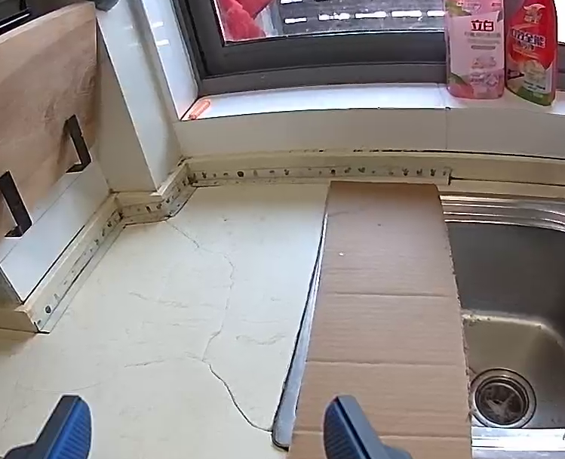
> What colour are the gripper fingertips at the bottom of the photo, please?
Blue
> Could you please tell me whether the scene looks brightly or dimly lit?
Brightly lit
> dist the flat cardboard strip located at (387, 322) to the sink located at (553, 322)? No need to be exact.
Roughly 38 centimeters in a straight line.
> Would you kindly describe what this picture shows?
A cracked cream kitchen counter lies beneath a window, with a piece of cardboard beside a metal sink, two bottles on the windowsill and two gripper fingertips at the bottom edge.
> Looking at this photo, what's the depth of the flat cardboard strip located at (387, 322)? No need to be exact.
48 centimeters.
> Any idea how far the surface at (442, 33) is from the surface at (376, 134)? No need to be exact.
Straight line: 24 centimeters.
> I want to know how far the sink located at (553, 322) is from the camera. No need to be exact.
That's 65 centimeters.
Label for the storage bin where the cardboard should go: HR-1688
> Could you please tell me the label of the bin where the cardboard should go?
HR-1688
